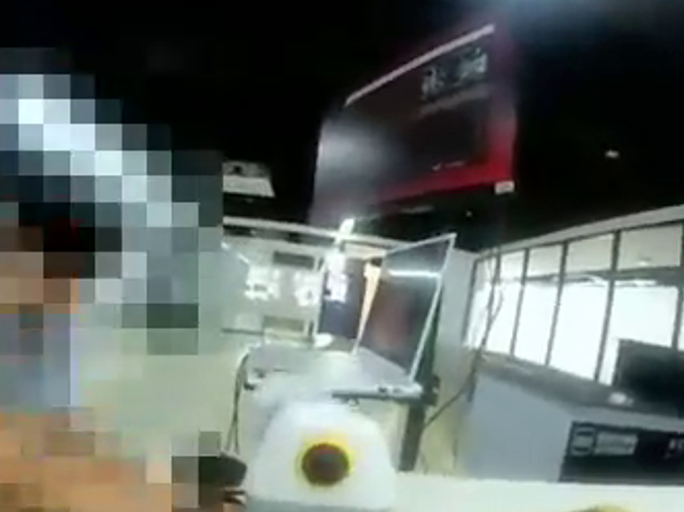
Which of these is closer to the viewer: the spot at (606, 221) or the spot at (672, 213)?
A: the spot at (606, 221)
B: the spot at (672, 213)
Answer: B
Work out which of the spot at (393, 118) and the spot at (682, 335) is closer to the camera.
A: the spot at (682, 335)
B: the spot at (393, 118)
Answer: B
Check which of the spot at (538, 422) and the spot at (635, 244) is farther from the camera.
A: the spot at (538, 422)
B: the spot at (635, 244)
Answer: B
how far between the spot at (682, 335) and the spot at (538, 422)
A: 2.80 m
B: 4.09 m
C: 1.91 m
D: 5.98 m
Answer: C
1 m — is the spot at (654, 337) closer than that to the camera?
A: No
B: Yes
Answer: A
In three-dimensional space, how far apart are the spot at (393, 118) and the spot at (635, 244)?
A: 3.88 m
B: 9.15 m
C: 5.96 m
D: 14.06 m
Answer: A
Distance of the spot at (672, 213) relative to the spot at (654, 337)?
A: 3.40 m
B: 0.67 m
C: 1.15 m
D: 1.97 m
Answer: C
